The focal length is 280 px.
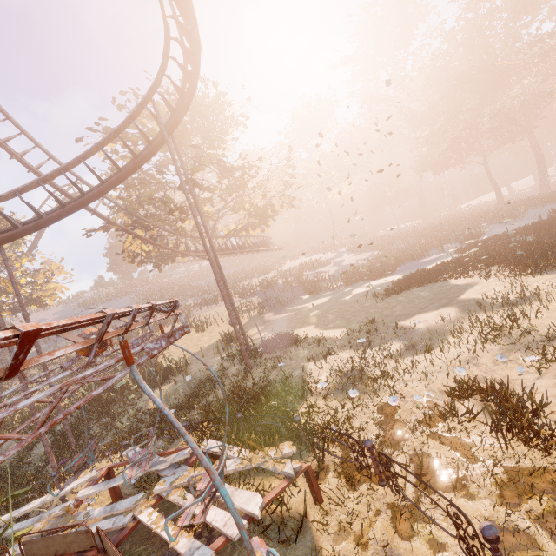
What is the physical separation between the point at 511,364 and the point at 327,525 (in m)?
5.69

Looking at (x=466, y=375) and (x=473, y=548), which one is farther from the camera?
(x=466, y=375)

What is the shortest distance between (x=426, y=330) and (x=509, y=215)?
35255mm

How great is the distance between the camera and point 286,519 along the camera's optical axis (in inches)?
185

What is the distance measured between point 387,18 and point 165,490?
66.7m

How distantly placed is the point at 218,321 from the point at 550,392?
79.2ft

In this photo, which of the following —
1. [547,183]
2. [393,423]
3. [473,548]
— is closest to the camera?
[473,548]

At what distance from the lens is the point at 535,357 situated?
20.7 ft

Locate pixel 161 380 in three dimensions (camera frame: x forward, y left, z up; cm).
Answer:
(1401, 589, -514)

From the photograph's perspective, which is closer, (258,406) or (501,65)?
(258,406)

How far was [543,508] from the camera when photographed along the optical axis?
3.54 meters

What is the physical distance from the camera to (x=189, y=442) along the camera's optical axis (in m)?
1.51

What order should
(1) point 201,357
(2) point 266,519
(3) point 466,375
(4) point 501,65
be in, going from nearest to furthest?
(2) point 266,519 < (3) point 466,375 < (1) point 201,357 < (4) point 501,65

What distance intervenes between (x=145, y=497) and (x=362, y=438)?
4.53 meters

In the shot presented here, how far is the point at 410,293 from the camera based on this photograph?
1491 centimetres

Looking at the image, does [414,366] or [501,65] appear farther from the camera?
[501,65]

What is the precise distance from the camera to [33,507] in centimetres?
662

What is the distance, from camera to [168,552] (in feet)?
15.7

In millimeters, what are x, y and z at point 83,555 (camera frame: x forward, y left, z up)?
(4578, 3198, -4571)

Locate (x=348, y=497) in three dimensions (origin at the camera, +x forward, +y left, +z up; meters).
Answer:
(4.62, -1.18, -3.65)

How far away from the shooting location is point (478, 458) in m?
4.58

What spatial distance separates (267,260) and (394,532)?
189ft

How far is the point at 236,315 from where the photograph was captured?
1348 cm
